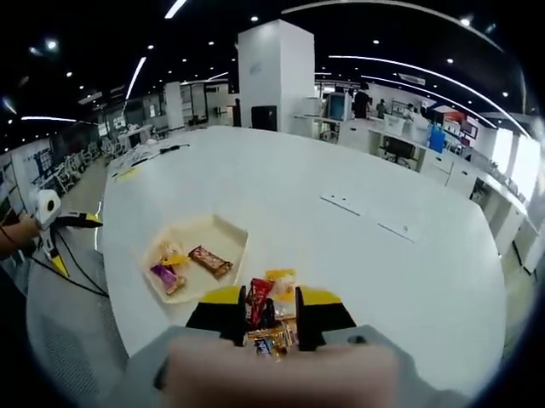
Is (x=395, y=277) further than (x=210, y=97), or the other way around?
(x=210, y=97)

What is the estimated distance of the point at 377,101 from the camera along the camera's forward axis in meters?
4.899

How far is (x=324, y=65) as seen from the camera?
4.597 metres

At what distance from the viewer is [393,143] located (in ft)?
7.882

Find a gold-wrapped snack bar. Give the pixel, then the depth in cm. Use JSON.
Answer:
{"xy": [268, 340], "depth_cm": 19.8}

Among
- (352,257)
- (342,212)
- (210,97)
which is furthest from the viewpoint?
(210,97)

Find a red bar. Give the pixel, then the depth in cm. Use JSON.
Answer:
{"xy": [257, 292], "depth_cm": 25.1}

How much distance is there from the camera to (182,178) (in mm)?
620

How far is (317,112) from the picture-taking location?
2.338 m

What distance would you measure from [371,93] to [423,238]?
7.133 m

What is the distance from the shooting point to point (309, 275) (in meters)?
0.288

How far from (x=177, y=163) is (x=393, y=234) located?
0.906 m

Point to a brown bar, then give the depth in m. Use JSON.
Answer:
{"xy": [210, 261], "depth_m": 0.294}

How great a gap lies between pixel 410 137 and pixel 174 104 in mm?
6954

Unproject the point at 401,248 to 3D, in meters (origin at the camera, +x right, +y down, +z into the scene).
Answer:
(0.292, 0.091, 0.318)

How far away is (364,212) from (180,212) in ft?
1.606

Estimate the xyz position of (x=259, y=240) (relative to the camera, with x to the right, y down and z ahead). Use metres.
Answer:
(-0.023, 0.067, 0.361)

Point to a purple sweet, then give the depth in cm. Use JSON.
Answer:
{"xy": [163, 273], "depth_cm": 25.5}

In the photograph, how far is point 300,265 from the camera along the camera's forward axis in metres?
0.307

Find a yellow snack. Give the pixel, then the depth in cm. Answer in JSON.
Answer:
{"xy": [281, 279], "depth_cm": 27.0}

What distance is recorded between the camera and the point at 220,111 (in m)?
6.124

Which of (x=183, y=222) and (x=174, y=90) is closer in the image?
(x=183, y=222)

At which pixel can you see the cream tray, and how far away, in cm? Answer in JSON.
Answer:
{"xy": [217, 235], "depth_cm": 36.5}
